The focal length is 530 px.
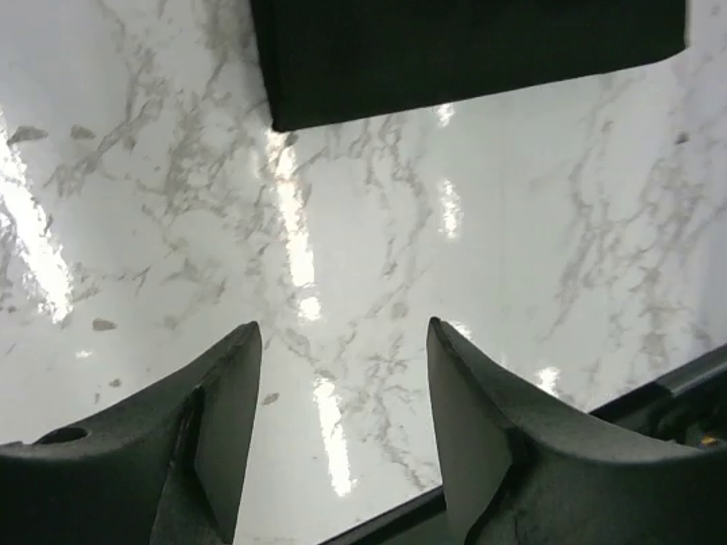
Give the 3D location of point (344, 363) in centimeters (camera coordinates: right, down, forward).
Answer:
(-1.2, 5.6, 32.4)

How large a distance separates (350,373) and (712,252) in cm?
34.3

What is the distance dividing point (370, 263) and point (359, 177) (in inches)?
2.04

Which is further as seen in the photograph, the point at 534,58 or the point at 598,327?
the point at 598,327

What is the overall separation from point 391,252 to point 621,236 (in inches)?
7.71

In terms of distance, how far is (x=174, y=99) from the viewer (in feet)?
0.740

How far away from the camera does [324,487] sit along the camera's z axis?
0.359 meters

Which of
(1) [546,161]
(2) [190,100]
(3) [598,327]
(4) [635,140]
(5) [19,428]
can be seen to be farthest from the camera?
(3) [598,327]

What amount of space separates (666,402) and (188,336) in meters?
0.460

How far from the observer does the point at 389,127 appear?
0.907 feet

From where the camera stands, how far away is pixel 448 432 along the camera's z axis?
0.392ft

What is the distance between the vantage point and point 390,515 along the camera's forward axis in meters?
0.401

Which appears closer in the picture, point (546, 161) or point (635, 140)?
point (546, 161)

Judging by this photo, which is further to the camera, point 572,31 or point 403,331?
point 403,331

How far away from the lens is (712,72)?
372 millimetres

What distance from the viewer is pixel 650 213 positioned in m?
0.400

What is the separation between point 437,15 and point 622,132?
0.177 meters

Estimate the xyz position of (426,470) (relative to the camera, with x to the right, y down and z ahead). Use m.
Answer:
(0.047, 0.148, 0.399)

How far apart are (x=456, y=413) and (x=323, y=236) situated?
18.5 centimetres

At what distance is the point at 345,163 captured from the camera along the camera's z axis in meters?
0.274

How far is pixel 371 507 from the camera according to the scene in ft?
1.277

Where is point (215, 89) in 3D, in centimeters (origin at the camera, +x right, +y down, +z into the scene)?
(-6.6, -8.1, 23.1)

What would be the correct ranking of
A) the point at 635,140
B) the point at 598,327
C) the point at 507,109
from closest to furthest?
the point at 507,109, the point at 635,140, the point at 598,327
